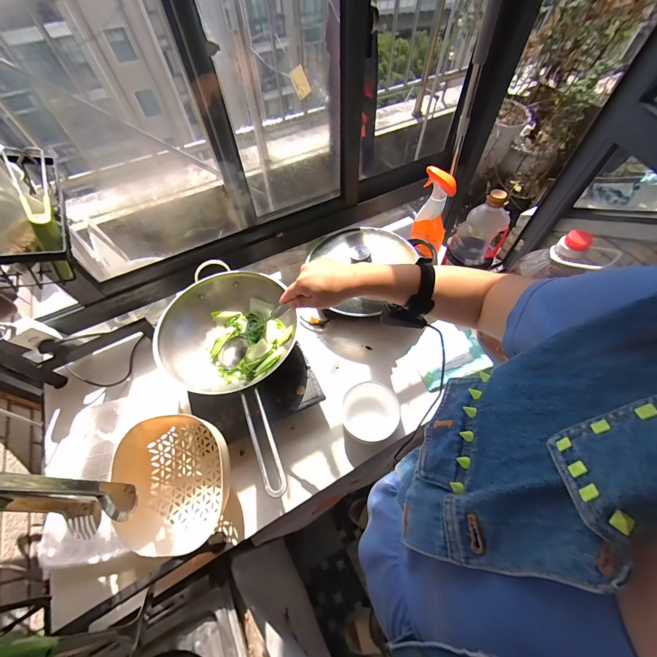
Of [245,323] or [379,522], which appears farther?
[245,323]

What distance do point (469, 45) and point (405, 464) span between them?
8.064 feet

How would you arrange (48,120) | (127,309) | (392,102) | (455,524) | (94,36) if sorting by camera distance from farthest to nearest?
(392,102), (48,120), (94,36), (127,309), (455,524)

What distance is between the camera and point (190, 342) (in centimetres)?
68.8

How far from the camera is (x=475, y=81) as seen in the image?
74.2 centimetres

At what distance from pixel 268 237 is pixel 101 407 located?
580 millimetres

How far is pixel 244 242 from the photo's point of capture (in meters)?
0.796

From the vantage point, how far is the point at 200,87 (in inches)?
21.05

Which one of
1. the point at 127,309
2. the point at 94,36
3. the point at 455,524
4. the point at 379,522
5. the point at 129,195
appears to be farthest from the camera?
the point at 129,195

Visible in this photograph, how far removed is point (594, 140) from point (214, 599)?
1.867 metres

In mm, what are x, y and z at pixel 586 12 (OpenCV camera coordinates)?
(1280, -1572, 1454)

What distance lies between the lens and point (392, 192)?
87.0 cm

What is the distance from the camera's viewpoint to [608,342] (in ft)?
0.640

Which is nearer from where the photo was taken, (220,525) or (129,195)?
(220,525)

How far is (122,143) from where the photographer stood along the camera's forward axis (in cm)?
153.9

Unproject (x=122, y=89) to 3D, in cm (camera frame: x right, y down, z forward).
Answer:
(-98.5, -114.6, 140.2)

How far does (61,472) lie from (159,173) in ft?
6.006

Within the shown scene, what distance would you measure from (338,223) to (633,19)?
2.080 metres

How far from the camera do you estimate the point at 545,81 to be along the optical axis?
1.839m

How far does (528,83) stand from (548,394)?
101.34 inches

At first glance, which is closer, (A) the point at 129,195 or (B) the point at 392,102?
(A) the point at 129,195

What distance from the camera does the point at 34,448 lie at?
74.2 cm

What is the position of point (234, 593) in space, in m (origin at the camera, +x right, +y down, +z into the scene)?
(-0.173, 0.489, 0.539)
